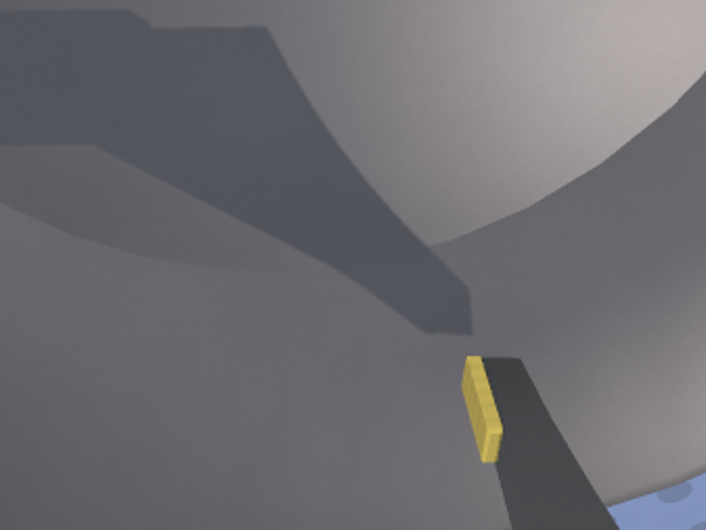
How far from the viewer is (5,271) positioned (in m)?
0.133

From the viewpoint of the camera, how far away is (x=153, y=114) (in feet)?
0.404

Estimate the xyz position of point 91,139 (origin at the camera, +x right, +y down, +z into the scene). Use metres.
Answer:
(-0.039, -0.019, 0.124)

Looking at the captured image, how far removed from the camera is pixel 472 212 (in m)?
0.139

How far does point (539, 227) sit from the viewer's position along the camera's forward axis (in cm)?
14.0

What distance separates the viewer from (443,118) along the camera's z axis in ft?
0.421

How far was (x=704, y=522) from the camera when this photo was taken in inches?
7.87

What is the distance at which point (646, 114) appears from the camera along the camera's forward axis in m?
0.131

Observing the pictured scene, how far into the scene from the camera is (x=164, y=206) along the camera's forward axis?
0.133 meters

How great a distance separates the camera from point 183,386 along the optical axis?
0.146 metres

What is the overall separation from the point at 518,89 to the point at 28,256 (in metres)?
0.080

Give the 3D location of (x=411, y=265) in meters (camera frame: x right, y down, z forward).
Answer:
(0.010, 0.000, 0.143)

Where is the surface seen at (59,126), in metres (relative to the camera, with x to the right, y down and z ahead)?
(-0.043, -0.020, 0.123)
